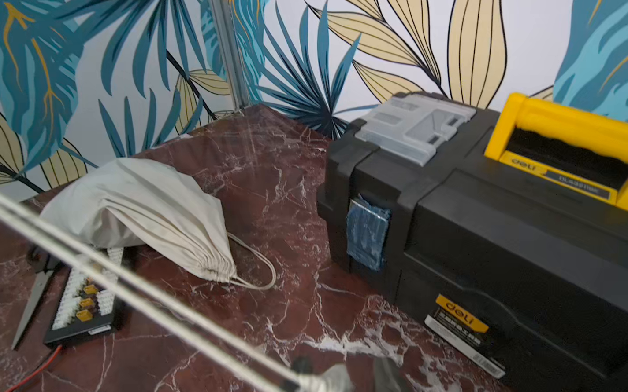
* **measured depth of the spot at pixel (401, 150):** 28.4 centimetres.
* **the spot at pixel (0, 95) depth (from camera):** 53.7 centimetres.
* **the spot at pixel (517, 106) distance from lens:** 24.7 centimetres.
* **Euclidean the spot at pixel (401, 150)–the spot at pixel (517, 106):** 10.6 centimetres.
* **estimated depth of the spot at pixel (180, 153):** 64.0 centimetres.
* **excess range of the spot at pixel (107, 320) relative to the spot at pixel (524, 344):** 12.8 centimetres.
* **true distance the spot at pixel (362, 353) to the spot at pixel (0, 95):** 67.7 centimetres.
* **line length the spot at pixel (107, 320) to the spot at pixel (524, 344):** 43.0 centimetres.
